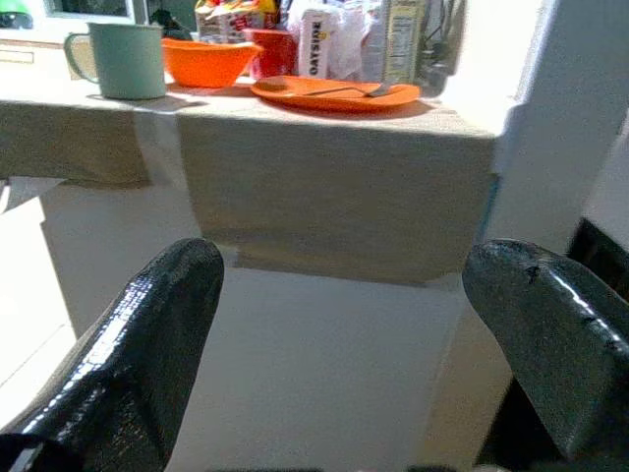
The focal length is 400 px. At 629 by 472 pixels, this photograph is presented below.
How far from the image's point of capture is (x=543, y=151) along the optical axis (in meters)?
0.367

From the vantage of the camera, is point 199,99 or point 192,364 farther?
point 199,99

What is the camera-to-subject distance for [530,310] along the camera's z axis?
0.249 feet

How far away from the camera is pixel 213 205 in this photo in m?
0.434

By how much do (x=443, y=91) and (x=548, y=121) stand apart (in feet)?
0.987

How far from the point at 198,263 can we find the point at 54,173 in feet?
1.434

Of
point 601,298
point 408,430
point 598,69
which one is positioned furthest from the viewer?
point 408,430

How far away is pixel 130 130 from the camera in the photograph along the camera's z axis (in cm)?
40.1

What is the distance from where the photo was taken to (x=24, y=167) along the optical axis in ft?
1.409

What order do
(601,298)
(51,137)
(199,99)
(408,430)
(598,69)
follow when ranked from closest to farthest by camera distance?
1. (601,298)
2. (598,69)
3. (51,137)
4. (199,99)
5. (408,430)

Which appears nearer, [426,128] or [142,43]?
[426,128]

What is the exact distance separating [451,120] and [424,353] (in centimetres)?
28.7

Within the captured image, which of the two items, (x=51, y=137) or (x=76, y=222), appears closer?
(x=51, y=137)

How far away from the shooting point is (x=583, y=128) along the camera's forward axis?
35.2 centimetres

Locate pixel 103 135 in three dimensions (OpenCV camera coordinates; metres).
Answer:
(-0.218, -0.099, 0.405)

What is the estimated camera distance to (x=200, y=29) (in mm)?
759

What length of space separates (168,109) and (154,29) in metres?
0.116

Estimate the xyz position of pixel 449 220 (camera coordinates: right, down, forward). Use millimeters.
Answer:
(138, -11, 409)

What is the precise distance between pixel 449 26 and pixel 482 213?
1.393 feet

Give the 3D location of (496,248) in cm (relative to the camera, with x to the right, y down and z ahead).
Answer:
(4.0, 0.4, 8.7)

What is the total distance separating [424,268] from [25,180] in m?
0.453

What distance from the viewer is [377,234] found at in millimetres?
427

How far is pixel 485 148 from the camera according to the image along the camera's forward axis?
1.216 ft
